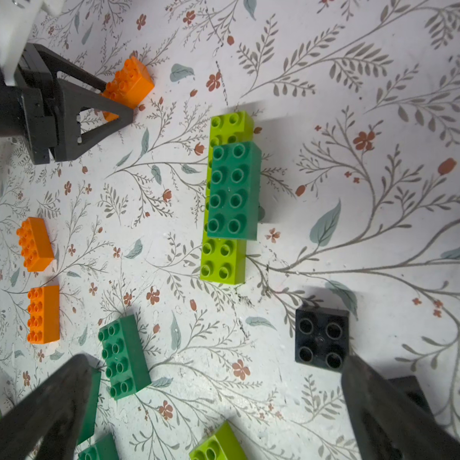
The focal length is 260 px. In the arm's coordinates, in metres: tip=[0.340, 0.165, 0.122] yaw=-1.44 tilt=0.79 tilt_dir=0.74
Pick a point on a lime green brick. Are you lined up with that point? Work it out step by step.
Lime green brick: pixel (224, 441)
Going straight down, the gripper lands at: (293, 321)
Offset right in the picture ≈ -0.053 m
Offset up in the picture ≈ -0.086 m
Picture right, in the arm's axes = (cos(yaw), sin(yaw)) = (cos(-1.44), sin(-1.44)) = (0.130, -0.991)
Picture up, in the arm's axes = (-sin(yaw), cos(yaw)) = (0.991, 0.130)
Move = offset right × picture right + offset up × picture up = -0.053 × (0.130, -0.991) + (-0.086) × (0.991, 0.130) = (-0.092, 0.041) m
Goal = tip + move = (0.340, 0.165) + (-0.092, 0.041) = (0.248, 0.206) m
Distance to move = √((-0.092)² + 0.041²) = 0.101 m
Lined up (within 0.02 m)? 0.101 ≥ 0.02, so no
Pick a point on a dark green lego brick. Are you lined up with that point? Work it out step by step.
Dark green lego brick: pixel (126, 369)
Going straight down, the gripper lands at: (293, 321)
Offset right in the picture ≈ -0.151 m
Offset up in the picture ≈ -0.054 m
Picture right, in the arm's axes = (cos(yaw), sin(yaw)) = (cos(-1.44), sin(-1.44)) = (0.130, -0.991)
Picture up, in the arm's axes = (-sin(yaw), cos(yaw)) = (0.991, 0.130)
Move = offset right × picture right + offset up × picture up = -0.151 × (0.130, -0.991) + (-0.054) × (0.991, 0.130) = (-0.073, 0.143) m
Goal = tip + move = (0.340, 0.165) + (-0.073, 0.143) = (0.267, 0.308) m
Distance to move = √((-0.073)² + 0.143²) = 0.161 m
Lined up (within 0.02 m)? 0.161 ≥ 0.02, so no
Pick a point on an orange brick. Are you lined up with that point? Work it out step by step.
Orange brick: pixel (37, 253)
Going straight down, the gripper lands at: (293, 321)
Offset right in the picture ≈ -0.321 m
Offset up in the picture ≈ 0.050 m
Picture right, in the arm's axes = (cos(yaw), sin(yaw)) = (cos(-1.44), sin(-1.44)) = (0.130, -0.991)
Picture up, in the arm's axes = (-sin(yaw), cos(yaw)) = (0.991, 0.130)
Move = offset right × picture right + offset up × picture up = -0.321 × (0.130, -0.991) + 0.050 × (0.991, 0.130) = (0.008, 0.325) m
Goal = tip + move = (0.340, 0.165) + (0.008, 0.325) = (0.348, 0.490) m
Distance to move = √(0.008² + 0.325²) = 0.325 m
Lined up (within 0.02 m)? 0.325 ≥ 0.02, so no
